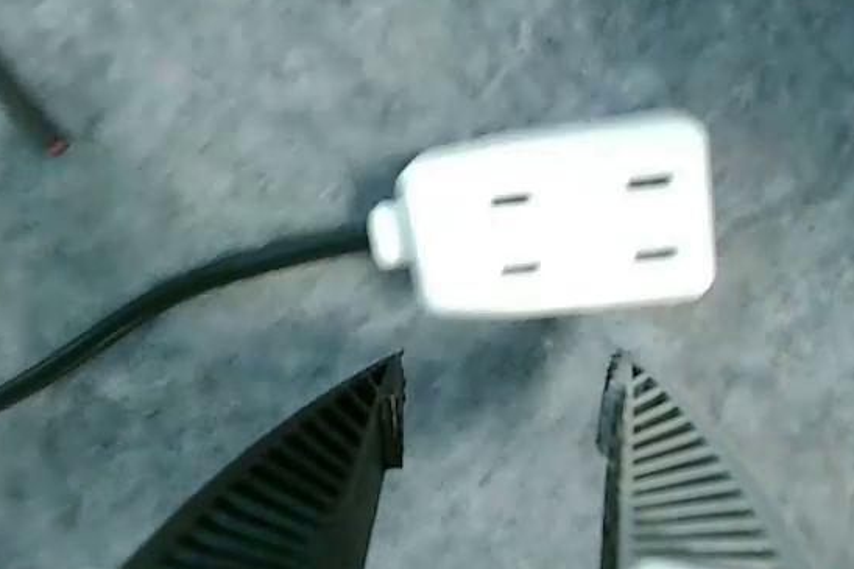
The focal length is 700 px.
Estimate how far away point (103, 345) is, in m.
0.19
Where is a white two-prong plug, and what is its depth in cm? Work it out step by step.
Pixel: (568, 219)
Edge pixels: (371, 238), (711, 202)
Apparent size = √((711 − 371)² + (238 − 202)²) = 342 px
Physical size ≈ 6.9 cm
Distance = focal length × physical size ÷ apparent size = 700 × 6.9 ÷ 342 = 14.1 cm
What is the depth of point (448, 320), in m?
0.16
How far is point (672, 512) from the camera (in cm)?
9.0
